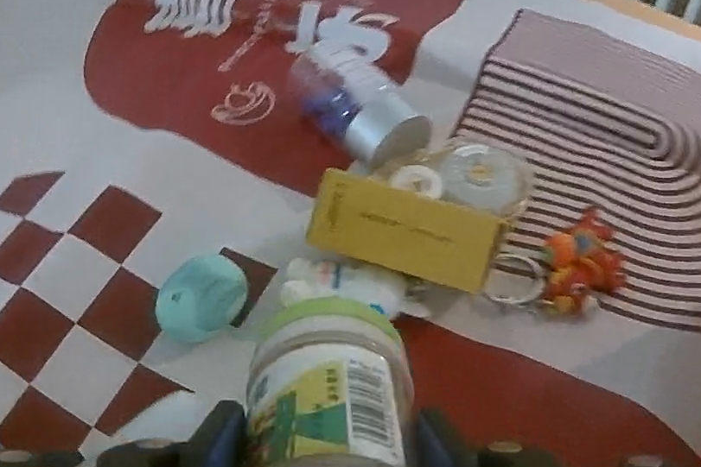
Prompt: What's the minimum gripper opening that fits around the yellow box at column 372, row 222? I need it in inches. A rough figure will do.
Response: 1 inch

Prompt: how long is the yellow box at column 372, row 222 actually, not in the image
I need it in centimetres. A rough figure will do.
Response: 7 centimetres

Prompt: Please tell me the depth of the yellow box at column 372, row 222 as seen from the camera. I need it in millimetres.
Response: 243 millimetres

